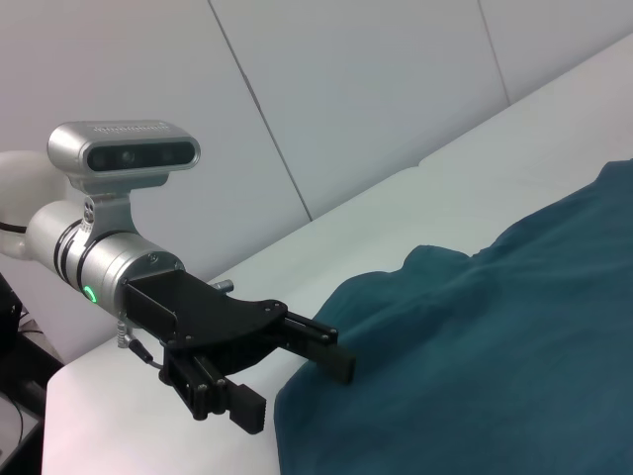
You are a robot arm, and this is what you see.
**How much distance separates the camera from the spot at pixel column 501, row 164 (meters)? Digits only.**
0.759

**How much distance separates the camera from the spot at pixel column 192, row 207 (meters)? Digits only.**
0.843

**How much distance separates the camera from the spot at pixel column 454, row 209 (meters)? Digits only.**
0.698

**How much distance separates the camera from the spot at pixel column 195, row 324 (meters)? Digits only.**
0.365

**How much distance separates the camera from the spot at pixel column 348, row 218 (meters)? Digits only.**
0.824

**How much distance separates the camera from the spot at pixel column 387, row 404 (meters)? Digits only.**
0.427

